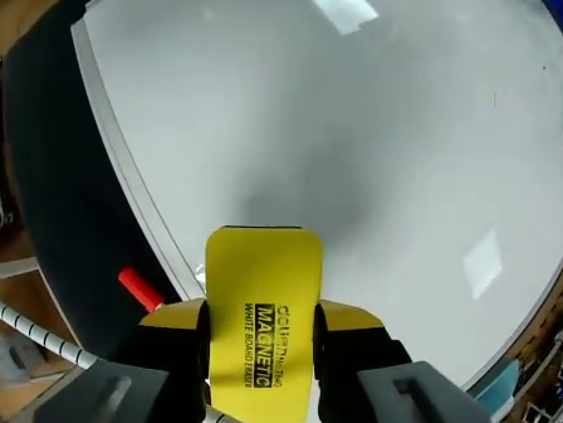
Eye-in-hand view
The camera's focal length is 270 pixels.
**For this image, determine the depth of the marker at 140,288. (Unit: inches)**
It's about 6.7 in away.

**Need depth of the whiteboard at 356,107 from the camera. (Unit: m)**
It's 0.182 m away.

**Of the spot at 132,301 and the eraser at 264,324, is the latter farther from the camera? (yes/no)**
No.

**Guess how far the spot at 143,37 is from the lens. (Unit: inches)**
6.6 in, roughly.

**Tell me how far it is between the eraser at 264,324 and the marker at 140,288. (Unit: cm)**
I'd say 12.0 cm.

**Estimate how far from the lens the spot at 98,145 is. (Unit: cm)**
Around 16.9 cm.

